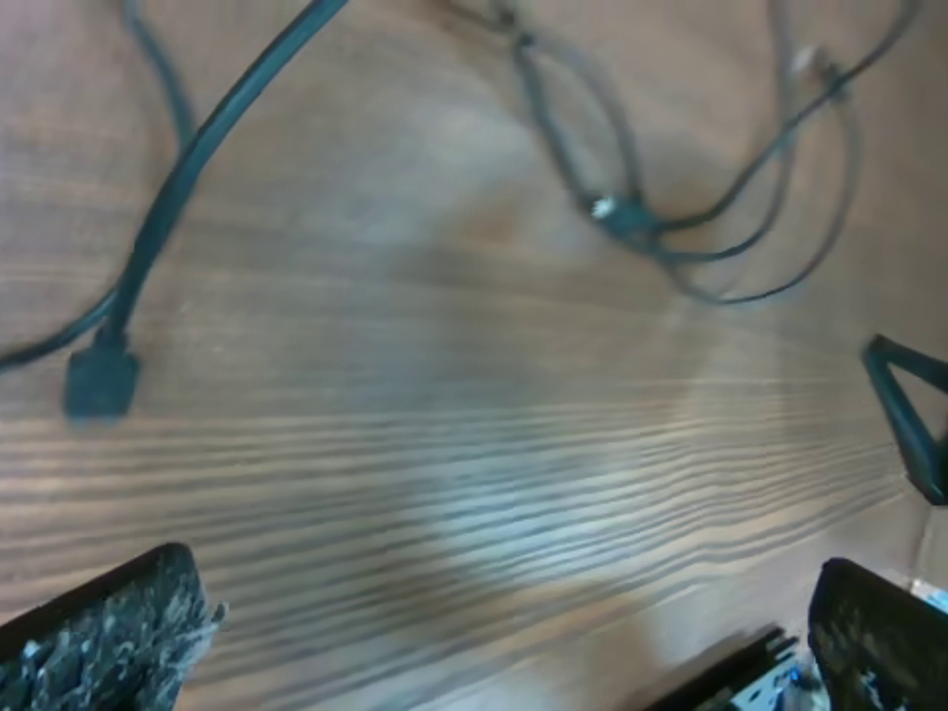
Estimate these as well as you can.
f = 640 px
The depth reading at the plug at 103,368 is 17.2 centimeters.
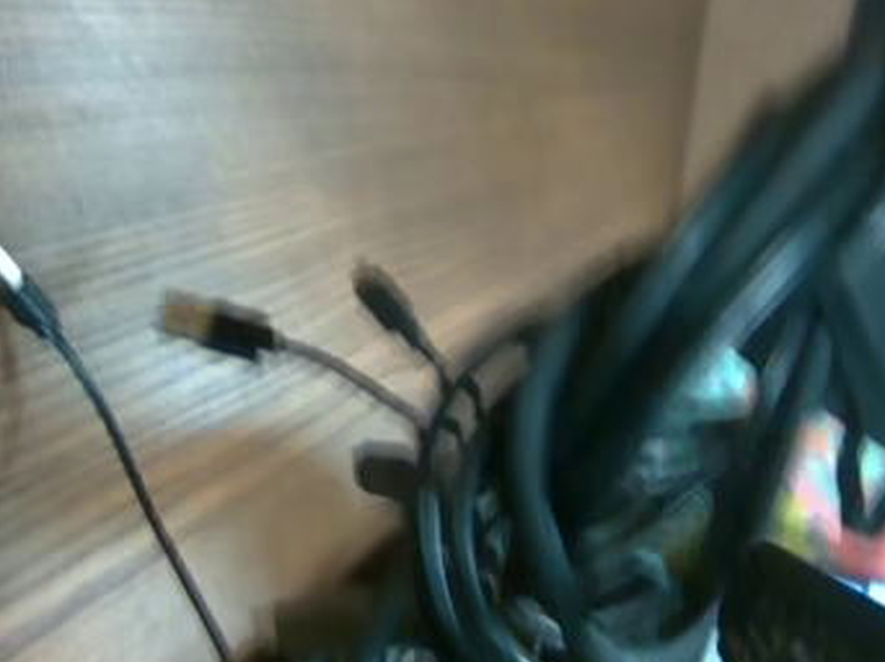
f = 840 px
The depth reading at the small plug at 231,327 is 33.5 centimeters.
